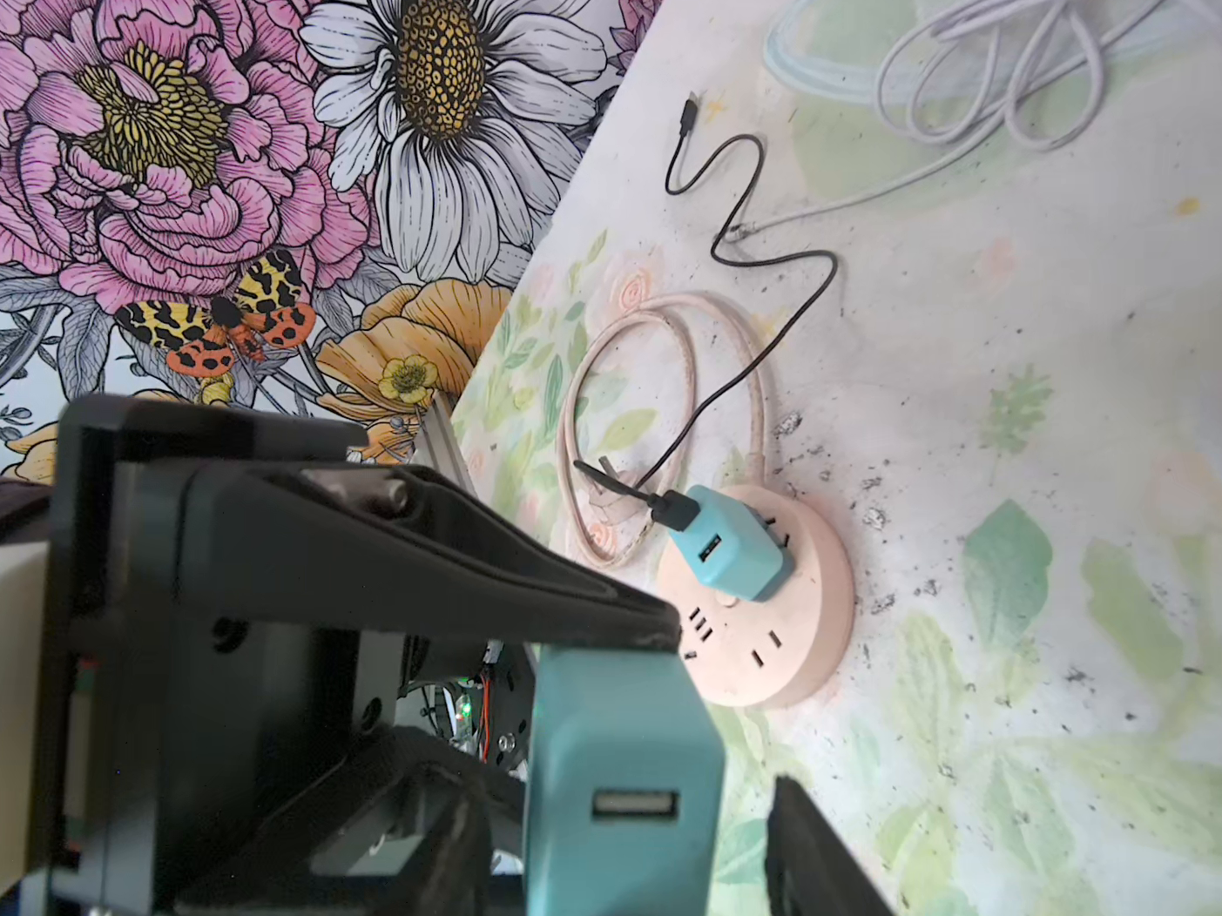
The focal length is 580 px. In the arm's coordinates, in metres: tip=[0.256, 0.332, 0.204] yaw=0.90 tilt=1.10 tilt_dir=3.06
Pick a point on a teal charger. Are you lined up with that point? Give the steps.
Teal charger: pixel (628, 749)
Spot straight below the gripper: (620, 812)
Error right in the picture: about 0.015 m
Error up in the picture: about 0.009 m
Picture right, in the arm's axes = (cos(yaw), sin(yaw)) = (cos(0.90), sin(0.90)) = (0.622, 0.783)
Picture up, in the arm's axes = (-sin(yaw), cos(yaw)) = (-0.783, 0.622)
Move = error right * picture right + error up * picture up = 0.015 * (0.622, 0.783) + 0.009 * (-0.783, 0.622) = (0.002, 0.017) m
Target = tip + move = (0.256, 0.332) + (0.002, 0.017) = (0.258, 0.349) m
Length of the move = sqrt(0.002^2 + 0.017^2) = 0.017 m
Lined up (within 0.02 m)? 0.017 < 0.02, so yes
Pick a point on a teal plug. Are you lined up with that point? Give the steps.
Teal plug: pixel (739, 561)
Spot straight below the gripper: (620, 812)
Error right in the picture: about -0.062 m, ignoring height (the point only appears right of the landing spot because of the viewpoint)
Error up in the picture: about 0.068 m
Picture right, in the arm's axes = (cos(yaw), sin(yaw)) = (cos(0.90), sin(0.90)) = (0.622, 0.783)
Picture up, in the arm's axes = (-sin(yaw), cos(yaw)) = (-0.783, 0.622)
Move = error right * picture right + error up * picture up = -0.062 * (0.622, 0.783) + 0.068 * (-0.783, 0.622) = (-0.092, -0.006) m
Target = tip + move = (0.256, 0.332) + (-0.092, -0.006) = (0.164, 0.326) m
Length of the move = sqrt((-0.092)^2 + (-0.006)^2) = 0.092 m
Lined up (within 0.02 m)? 0.092 >= 0.02, so no
